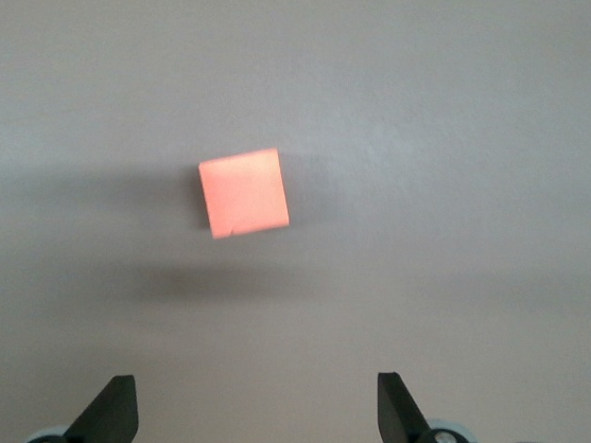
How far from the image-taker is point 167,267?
0.381 m

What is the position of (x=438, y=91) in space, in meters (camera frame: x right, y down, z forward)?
(0.130, -0.118, 0.377)

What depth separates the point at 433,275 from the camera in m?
0.397

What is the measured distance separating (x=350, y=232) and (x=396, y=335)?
112 millimetres

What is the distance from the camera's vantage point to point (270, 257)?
385 millimetres

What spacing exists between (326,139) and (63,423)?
377mm

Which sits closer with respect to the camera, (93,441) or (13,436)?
(93,441)

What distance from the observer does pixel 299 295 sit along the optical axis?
39.1 cm

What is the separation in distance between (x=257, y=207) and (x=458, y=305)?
0.734 feet

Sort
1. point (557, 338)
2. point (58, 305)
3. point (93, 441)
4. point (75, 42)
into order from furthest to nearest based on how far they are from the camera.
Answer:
point (557, 338)
point (58, 305)
point (75, 42)
point (93, 441)

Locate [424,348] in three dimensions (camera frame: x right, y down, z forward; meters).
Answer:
(0.128, 0.125, 0.404)

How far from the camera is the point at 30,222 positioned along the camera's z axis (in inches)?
14.54

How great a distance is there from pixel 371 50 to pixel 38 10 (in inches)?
11.51

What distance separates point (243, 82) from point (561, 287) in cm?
36.4

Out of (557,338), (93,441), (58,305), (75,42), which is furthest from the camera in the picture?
(557,338)

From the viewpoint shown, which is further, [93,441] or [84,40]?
[84,40]

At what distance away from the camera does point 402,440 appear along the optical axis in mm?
116

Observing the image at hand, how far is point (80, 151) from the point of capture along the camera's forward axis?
365mm

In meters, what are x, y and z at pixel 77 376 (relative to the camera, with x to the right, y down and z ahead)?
(-0.212, 0.151, 0.387)

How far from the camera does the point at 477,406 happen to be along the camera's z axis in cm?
41.4

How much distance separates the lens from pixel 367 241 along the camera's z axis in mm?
389

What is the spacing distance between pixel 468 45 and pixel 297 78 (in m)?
0.157

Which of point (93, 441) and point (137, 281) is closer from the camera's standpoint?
point (93, 441)
